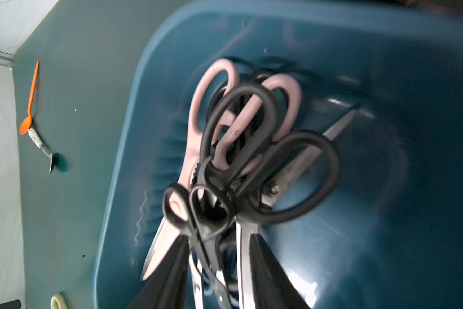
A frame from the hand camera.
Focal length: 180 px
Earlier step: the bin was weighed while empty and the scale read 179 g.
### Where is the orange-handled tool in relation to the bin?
It is lying on the green surface next to the bin, on the left.

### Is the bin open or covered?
The bin is open at the top.

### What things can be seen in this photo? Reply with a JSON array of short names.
["blue plastic bin", "scissors with black handles", "scissors with pink handles", "orange-handled tool", "green table surface", "black gripper fingers"]

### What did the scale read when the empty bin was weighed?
179 g

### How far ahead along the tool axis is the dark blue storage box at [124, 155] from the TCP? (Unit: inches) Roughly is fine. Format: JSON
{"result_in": 2}

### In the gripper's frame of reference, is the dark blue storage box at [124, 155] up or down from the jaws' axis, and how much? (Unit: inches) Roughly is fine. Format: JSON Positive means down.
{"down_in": -1}

